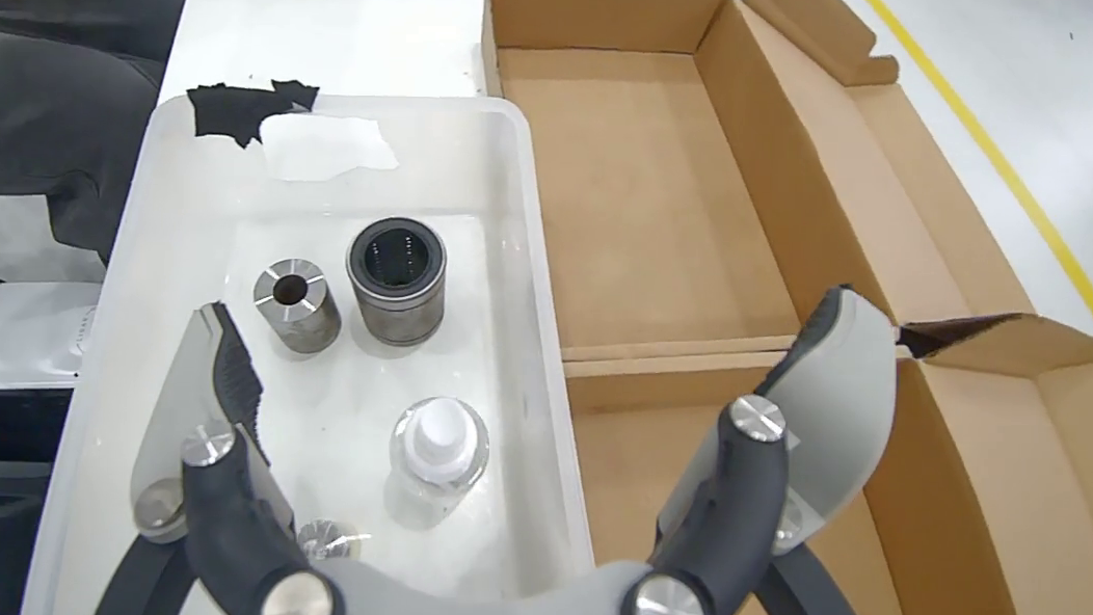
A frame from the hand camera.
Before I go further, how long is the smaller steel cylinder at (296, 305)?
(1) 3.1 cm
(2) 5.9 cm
2
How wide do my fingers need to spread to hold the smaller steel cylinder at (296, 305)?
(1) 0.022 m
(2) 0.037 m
2
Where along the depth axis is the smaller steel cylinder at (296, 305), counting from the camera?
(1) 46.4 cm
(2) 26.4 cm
2
